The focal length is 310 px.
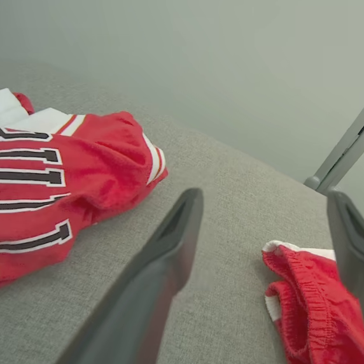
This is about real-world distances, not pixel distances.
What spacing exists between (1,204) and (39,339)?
8.2cm

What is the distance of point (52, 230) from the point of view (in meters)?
0.202

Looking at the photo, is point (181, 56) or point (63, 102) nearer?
point (63, 102)

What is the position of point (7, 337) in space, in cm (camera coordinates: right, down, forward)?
(-9.6, 8.7, 19.3)

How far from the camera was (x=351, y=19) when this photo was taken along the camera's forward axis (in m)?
0.624

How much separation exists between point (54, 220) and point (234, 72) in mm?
658

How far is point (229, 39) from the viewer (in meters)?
0.724

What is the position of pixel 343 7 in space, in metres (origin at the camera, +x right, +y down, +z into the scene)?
(0.350, -0.387, 0.619)

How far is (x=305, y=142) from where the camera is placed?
0.789 meters

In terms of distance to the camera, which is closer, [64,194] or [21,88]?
[64,194]

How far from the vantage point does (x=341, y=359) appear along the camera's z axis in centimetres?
20.1

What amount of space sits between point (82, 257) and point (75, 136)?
0.287 ft

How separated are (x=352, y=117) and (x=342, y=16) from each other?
0.239 meters

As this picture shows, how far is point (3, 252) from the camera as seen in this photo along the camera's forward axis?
19.6cm

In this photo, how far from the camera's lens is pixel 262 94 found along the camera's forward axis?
763 millimetres

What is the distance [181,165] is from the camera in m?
0.371

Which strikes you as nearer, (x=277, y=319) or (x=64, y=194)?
(x=64, y=194)
